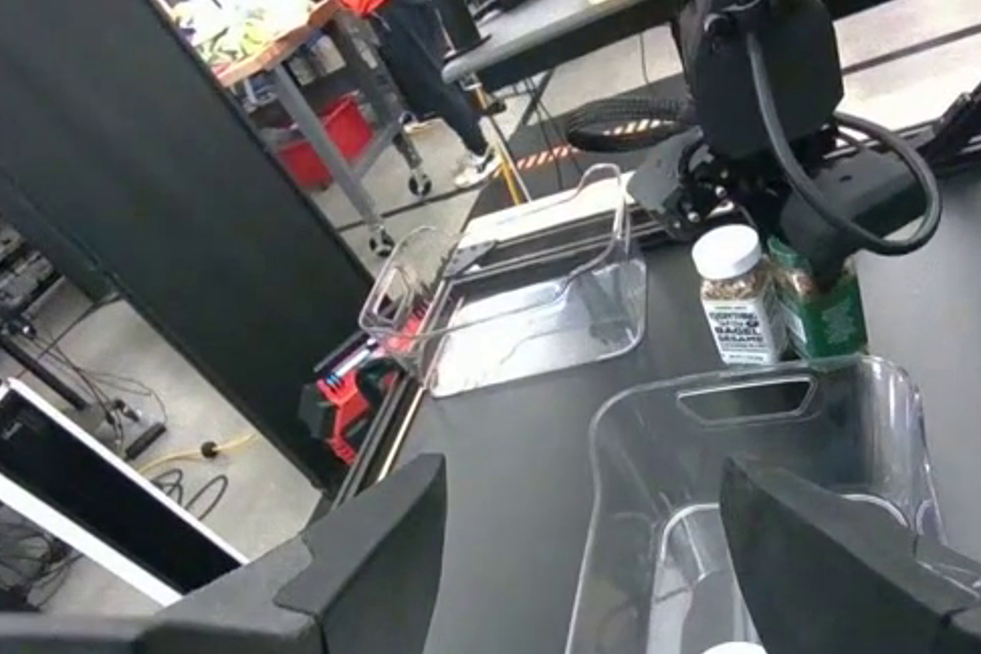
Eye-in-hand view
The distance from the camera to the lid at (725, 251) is 0.443 m.
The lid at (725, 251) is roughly 0.044 m across.
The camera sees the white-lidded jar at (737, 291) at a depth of 0.443 m.
